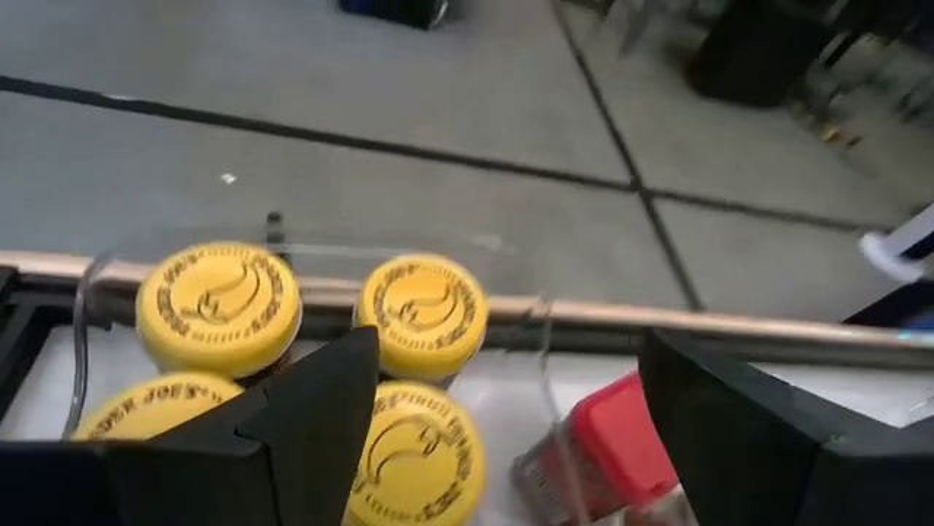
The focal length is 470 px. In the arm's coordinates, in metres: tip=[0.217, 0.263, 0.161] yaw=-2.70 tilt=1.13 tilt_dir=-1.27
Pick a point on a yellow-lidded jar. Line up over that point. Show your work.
Yellow-lidded jar: pixel (219, 297)
Going straight down, the gripper lands at: (455, 441)
Offset right in the picture ≈ -0.081 m
Offset up in the picture ≈ 0.036 m
Picture right, in the arm's axes = (cos(yaw), sin(yaw)) = (cos(-2.70), sin(-2.70)) = (-0.904, -0.427)
Picture up, in the arm's axes = (-sin(yaw), cos(yaw)) = (0.427, -0.904)
Move = offset right × picture right + offset up × picture up = -0.081 × (-0.904, -0.427) + 0.036 × (0.427, -0.904) = (0.089, 0.002) m
Goal = tip + move = (0.217, 0.263) + (0.089, 0.002) = (0.306, 0.265) m
Distance to move = √(0.089² + 0.002²) = 0.089 m
Lined up already (within 0.02 m)? 0.089 ≥ 0.02, so no
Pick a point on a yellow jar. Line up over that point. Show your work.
Yellow jar: pixel (423, 300)
Going straight down, the gripper lands at: (455, 441)
Offset right in the picture ≈ -0.015 m
Offset up in the picture ≈ 0.051 m
Picture right, in the arm's axes = (cos(yaw), sin(yaw)) = (cos(-2.70), sin(-2.70)) = (-0.904, -0.427)
Picture up, in the arm's axes = (-sin(yaw), cos(yaw)) = (0.427, -0.904)
Move = offset right × picture right + offset up × picture up = -0.015 × (-0.904, -0.427) + 0.051 × (0.427, -0.904) = (0.035, -0.040) m
Goal = tip + move = (0.217, 0.263) + (0.035, -0.040) = (0.252, 0.223) m
Distance to move = √(0.035² + (-0.040)²) = 0.053 m
Lined up already (within 0.02 m)? 0.053 ≥ 0.02, so no
